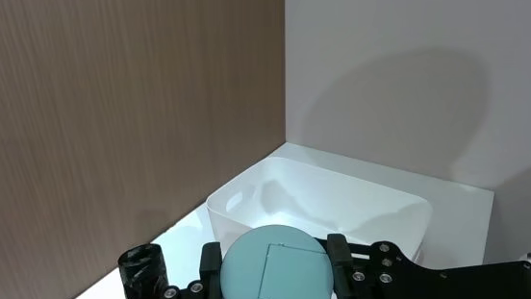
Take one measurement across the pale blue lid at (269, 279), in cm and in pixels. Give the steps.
Actual size ~ 4.8 cm
Edges: (221, 284), (331, 274)
Size in the image = sqrt((331 - 221)**2 + (284 - 274)**2) = 110 px
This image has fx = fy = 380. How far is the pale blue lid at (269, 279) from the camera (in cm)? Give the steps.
Distance = focal length * actual size / size in the image = 380 * 4.8 / 110 = 16.6 cm
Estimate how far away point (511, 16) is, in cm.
64.3
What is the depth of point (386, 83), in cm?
80.4
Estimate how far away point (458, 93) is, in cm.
73.3
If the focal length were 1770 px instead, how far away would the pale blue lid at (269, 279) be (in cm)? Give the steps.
Distance = focal length * actual size / size in the image = 1770 * 4.8 / 110 = 77.2 cm
